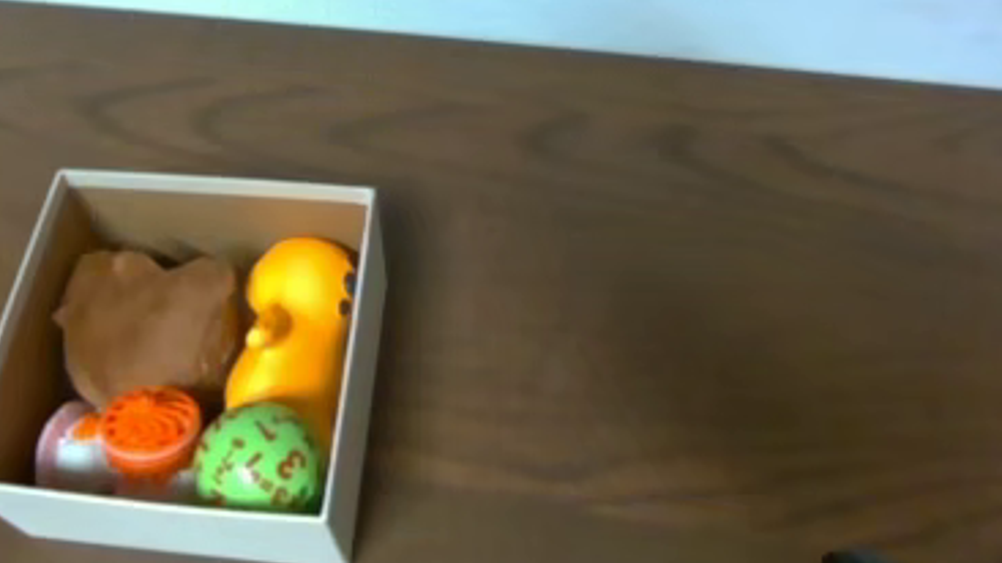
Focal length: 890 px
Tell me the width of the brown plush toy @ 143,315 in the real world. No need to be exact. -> 10 centimetres
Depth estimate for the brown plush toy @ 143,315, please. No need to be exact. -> 48 centimetres
